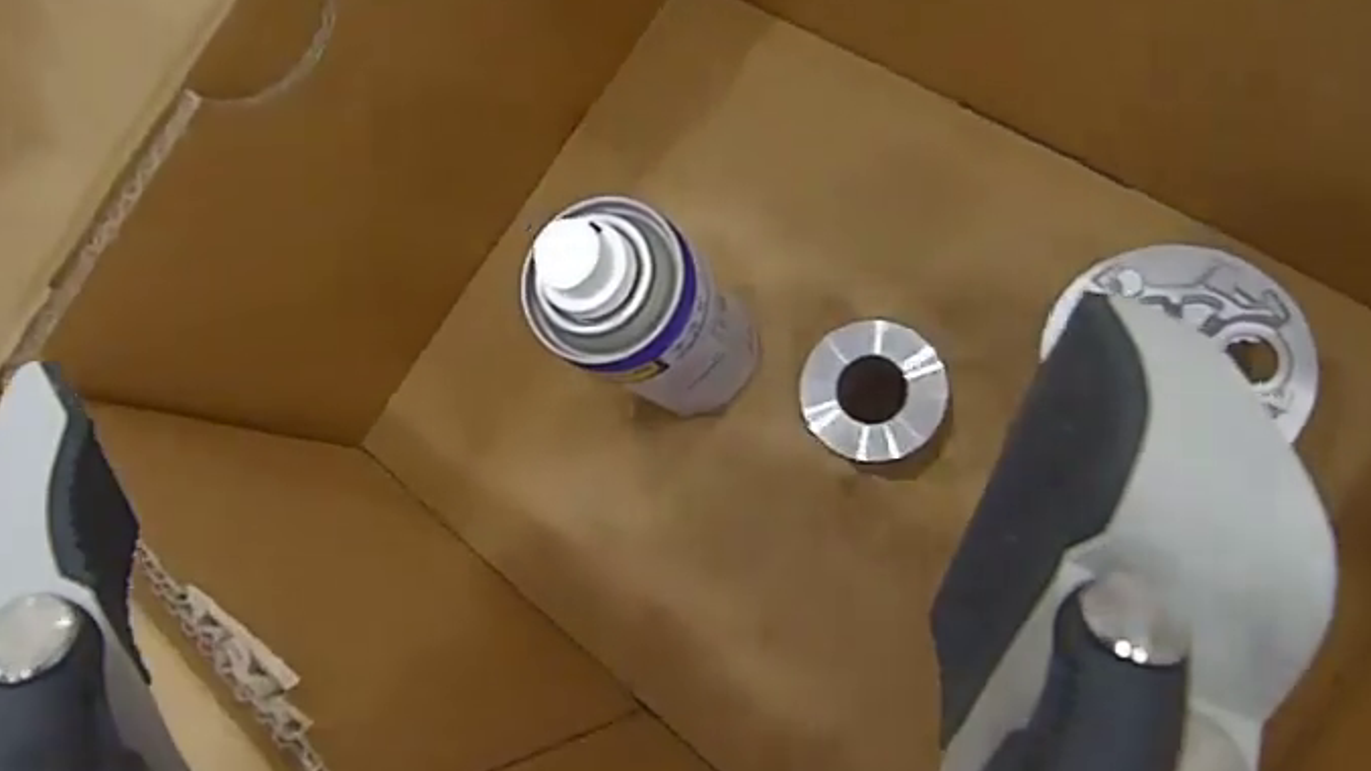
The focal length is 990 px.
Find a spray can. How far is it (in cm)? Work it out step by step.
Location: (615, 289)
Endpoints: (607, 378), (680, 232)
Size in pixels = sqrt((680 - 607)^2 + (378 - 232)^2) = 163 px
Physical size ≈ 3.9 cm
Depth = focal length * physical size / size in pixels = 990 * 3.9 / 163 = 23.7 cm
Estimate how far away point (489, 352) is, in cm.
36.3
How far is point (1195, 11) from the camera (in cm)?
19.8
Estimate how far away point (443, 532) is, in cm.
34.4
